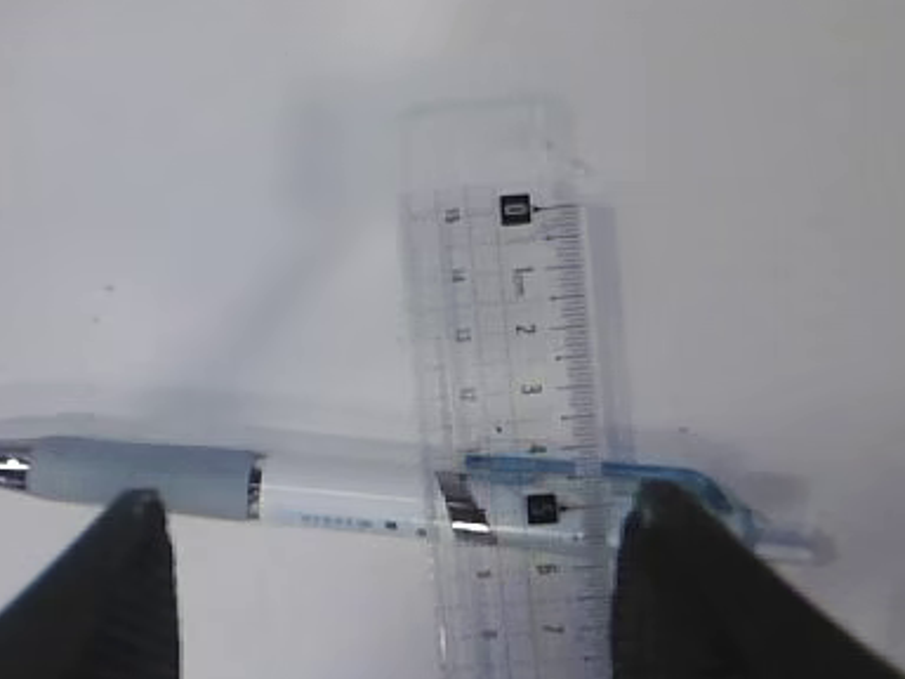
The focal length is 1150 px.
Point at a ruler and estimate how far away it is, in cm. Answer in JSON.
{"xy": [498, 225], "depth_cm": 20.4}
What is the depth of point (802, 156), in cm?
20.2
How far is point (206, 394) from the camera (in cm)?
20.8
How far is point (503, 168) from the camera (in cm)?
20.4
